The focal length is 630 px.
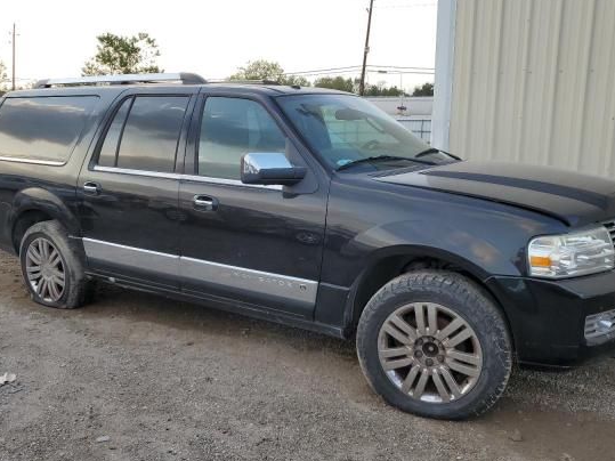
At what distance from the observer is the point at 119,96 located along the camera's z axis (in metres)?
4.84

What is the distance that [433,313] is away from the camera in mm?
3360

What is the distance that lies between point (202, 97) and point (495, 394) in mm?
2693

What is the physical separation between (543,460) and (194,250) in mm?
2479

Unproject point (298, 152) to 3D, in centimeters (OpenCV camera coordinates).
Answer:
(-6, -48, 386)

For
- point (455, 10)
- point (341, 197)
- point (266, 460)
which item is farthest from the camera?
point (455, 10)

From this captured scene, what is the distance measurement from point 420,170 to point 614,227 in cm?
117

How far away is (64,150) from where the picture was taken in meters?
5.04

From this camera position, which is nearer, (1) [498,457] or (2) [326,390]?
(1) [498,457]

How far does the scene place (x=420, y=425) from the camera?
338 cm

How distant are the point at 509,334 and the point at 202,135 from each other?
7.75ft

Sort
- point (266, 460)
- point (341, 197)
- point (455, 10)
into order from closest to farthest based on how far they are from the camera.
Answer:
1. point (266, 460)
2. point (341, 197)
3. point (455, 10)

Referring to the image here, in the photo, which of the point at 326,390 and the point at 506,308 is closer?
the point at 506,308

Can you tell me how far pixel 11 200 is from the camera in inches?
211

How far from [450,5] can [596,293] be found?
15.5 feet

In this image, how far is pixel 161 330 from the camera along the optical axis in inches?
192

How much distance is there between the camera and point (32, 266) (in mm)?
5374

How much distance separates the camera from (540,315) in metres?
3.13

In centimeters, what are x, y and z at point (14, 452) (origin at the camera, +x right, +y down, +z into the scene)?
(-144, 109, 314)

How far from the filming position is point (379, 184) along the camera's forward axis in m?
3.63

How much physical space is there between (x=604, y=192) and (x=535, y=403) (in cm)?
128

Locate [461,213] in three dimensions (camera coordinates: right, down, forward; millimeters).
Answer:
(808, -87, 3303)
